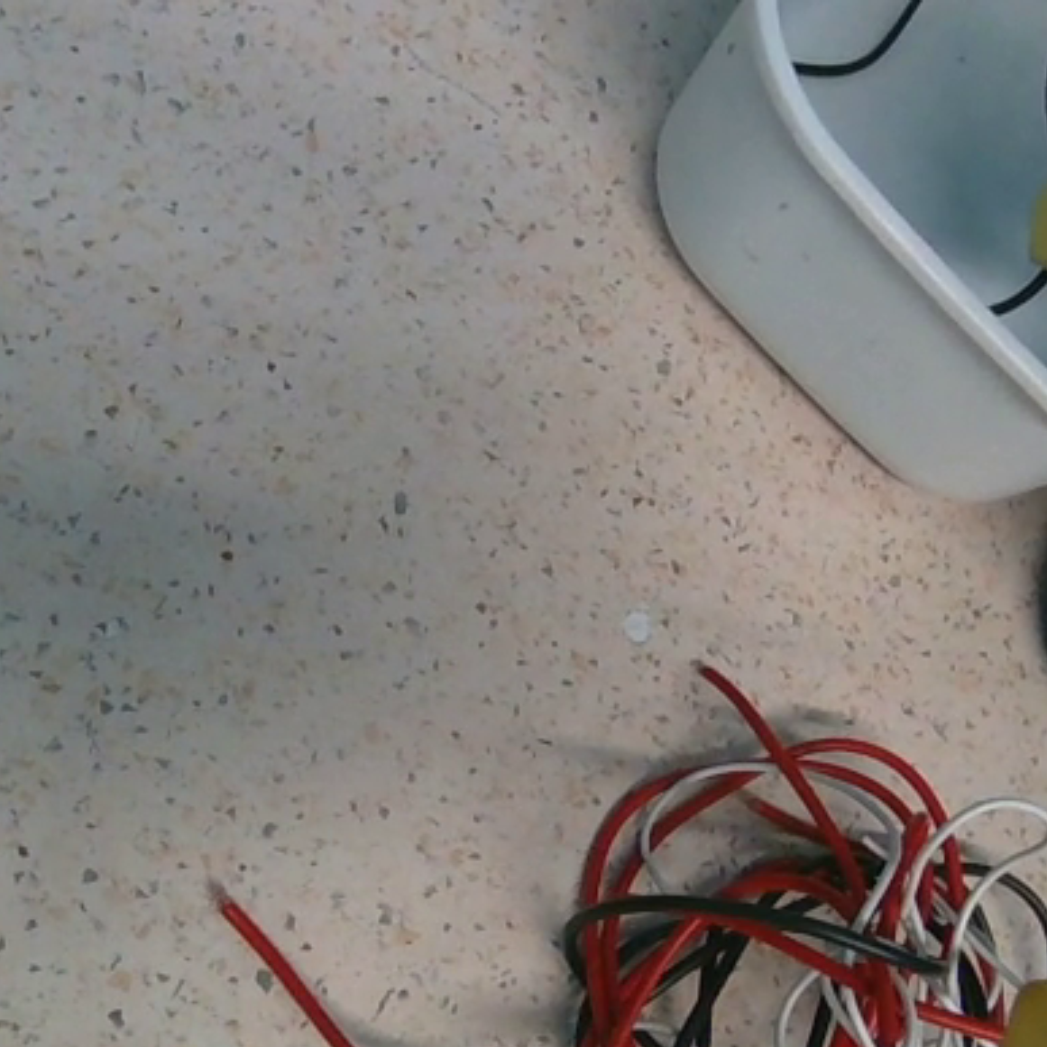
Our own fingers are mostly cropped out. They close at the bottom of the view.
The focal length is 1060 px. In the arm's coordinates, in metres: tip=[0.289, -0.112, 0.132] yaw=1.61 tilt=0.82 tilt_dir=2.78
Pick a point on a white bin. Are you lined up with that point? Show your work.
White bin: pixel (850, 215)
Spot straight below the gripper: (230, 980)
Offset right in the image: about 0.111 m
Offset up in the image: about 0.160 m
Image right, in the arm's axes = (cos(yaw), sin(yaw)) = (cos(1.61), sin(1.61)) = (-0.039, 0.999)
Image up, in the arm's axes = (-sin(yaw), cos(yaw)) = (-0.999, -0.039)
Move = offset right * image right + offset up * image up = 0.111 * (-0.039, 0.999) + 0.160 * (-0.999, -0.039) = (-0.164, 0.105) m
Target = tip + move = (0.289, -0.112) + (-0.164, 0.105) = (0.125, -0.007) m
Distance to move = sqrt((-0.164)^2 + 0.105^2) = 0.195 m
Lined up (within 0.02 m)? 0.195 >= 0.02, so no
